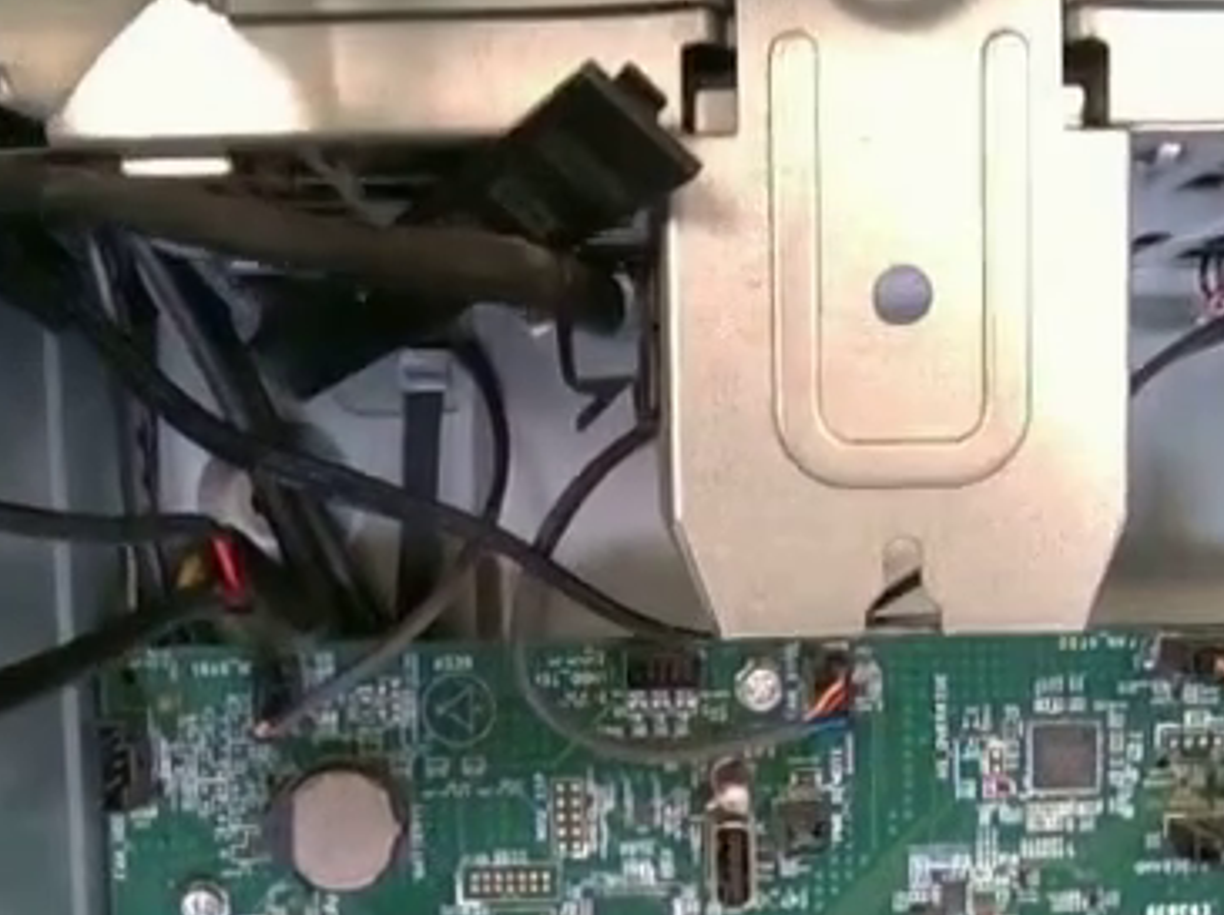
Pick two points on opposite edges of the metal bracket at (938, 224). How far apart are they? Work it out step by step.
Physical size ≈ 4.8 cm
Endpoints: (672, 224), (1125, 224)
Size in the image = 1125 − 672 = 453 px
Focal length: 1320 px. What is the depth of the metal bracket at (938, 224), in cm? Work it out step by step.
Depth = focal length × physical size ÷ size in the image = 1320 × 4.8 ÷ 453 = 14.0 cm
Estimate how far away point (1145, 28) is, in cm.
13.9
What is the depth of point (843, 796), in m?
0.22
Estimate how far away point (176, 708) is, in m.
0.22
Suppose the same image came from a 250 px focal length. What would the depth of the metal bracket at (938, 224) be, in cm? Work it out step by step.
Depth = focal length × physical size ÷ size in the image = 250 × 4.8 ÷ 453 = 2.6 cm
